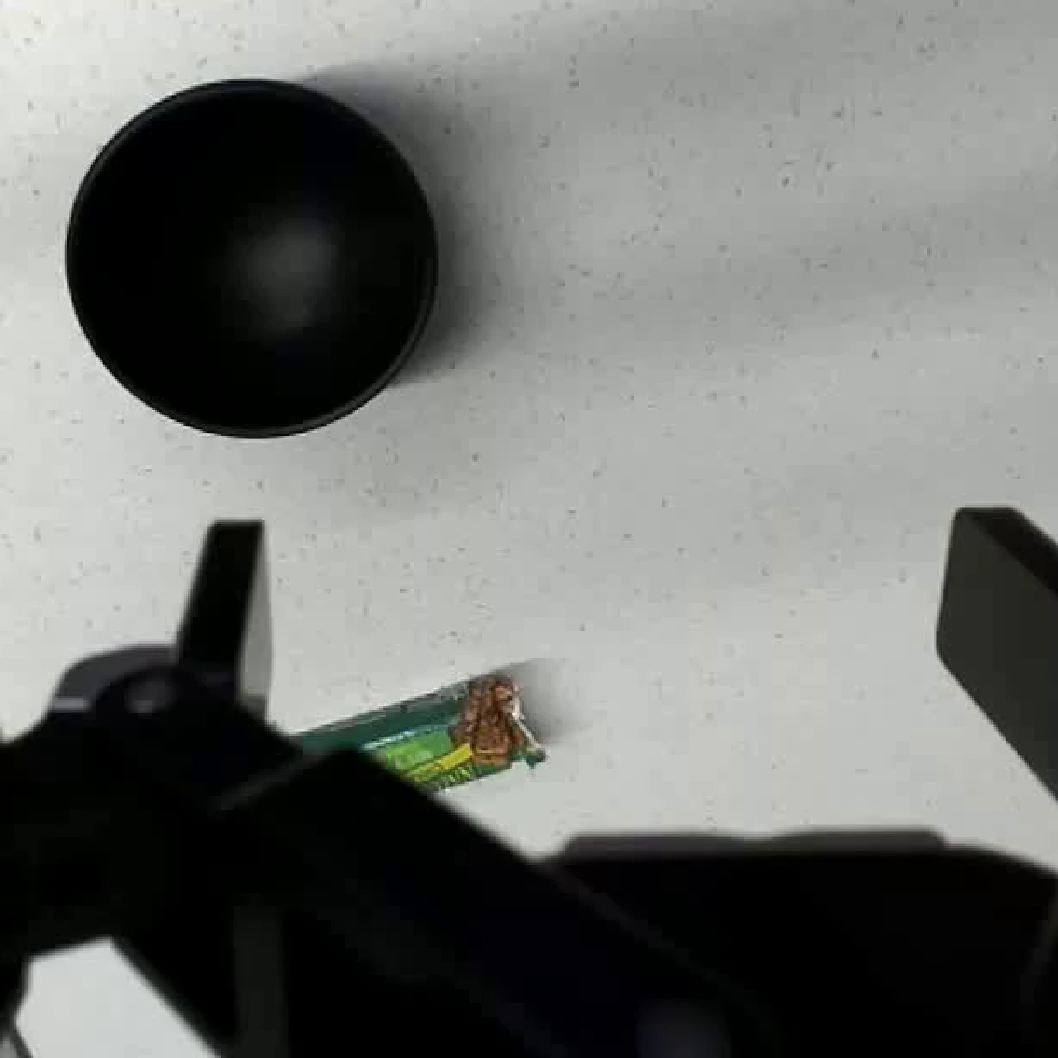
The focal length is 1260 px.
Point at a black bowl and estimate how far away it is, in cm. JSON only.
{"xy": [247, 228], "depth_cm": 46.5}
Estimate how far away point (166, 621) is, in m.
0.537
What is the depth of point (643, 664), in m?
0.561
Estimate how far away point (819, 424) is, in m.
0.516
